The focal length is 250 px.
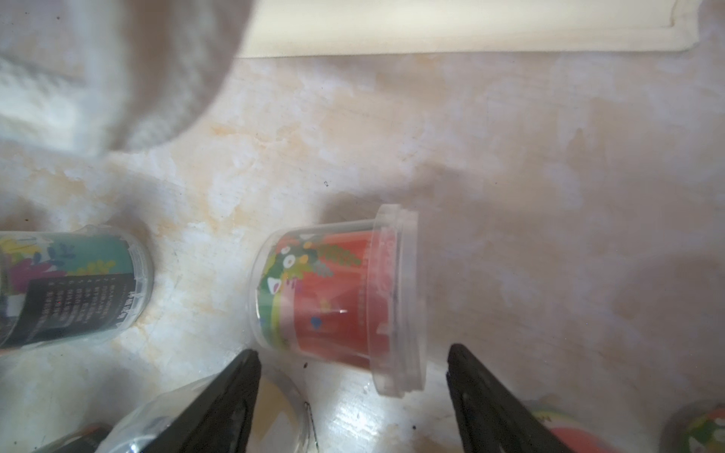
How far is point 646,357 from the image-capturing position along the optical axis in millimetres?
122

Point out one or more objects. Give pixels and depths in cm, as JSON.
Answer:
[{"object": "red jar", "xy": [341, 302], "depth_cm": 9.8}]

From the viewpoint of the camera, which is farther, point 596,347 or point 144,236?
point 144,236

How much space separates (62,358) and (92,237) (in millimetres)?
90

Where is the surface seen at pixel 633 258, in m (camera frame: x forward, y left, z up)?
(0.129, -0.141, -0.018)

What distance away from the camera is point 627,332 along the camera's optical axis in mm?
125

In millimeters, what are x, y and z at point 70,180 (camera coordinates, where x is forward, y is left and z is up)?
(192, 216, 28)

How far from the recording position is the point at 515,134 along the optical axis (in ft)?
0.478

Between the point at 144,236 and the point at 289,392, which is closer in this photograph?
the point at 289,392

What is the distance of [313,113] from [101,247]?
14.8 centimetres

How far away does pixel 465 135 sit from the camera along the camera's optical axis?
5.90 inches

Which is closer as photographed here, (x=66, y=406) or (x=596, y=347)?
(x=596, y=347)

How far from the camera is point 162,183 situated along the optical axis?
17.8cm

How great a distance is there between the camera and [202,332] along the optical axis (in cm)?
15.9

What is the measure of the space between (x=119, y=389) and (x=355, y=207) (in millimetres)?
187

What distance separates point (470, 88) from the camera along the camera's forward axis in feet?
0.502

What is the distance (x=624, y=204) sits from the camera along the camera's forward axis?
0.435ft
